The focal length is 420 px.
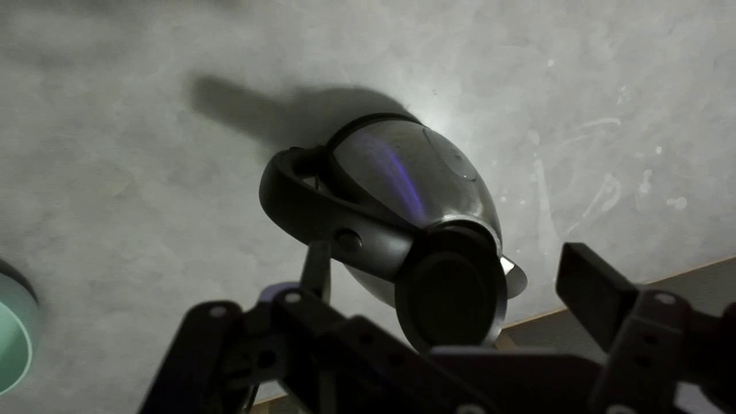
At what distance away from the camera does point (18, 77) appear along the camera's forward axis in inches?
15.76

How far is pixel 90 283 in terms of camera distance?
0.488m

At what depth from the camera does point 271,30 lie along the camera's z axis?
1.389 feet

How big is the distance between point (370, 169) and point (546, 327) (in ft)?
1.443

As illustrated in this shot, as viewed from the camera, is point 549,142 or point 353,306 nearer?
point 549,142

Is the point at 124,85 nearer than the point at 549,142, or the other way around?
the point at 124,85

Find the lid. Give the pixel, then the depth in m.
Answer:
[451, 299], 0.262 m

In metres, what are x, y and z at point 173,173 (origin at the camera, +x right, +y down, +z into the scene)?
(-0.212, -0.038, 0.459)

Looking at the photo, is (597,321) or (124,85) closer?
(597,321)

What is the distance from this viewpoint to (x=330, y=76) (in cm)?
45.0

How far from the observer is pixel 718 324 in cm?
11.1

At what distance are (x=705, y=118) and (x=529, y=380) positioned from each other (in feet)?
2.107

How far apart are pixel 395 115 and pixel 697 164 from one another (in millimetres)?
441

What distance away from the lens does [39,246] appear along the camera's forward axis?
0.462m

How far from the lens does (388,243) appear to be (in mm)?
273

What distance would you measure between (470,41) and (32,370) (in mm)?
649

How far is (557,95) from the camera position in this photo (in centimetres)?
50.6

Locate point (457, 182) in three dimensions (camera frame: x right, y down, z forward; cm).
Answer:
(6.7, -2.0, 31.9)
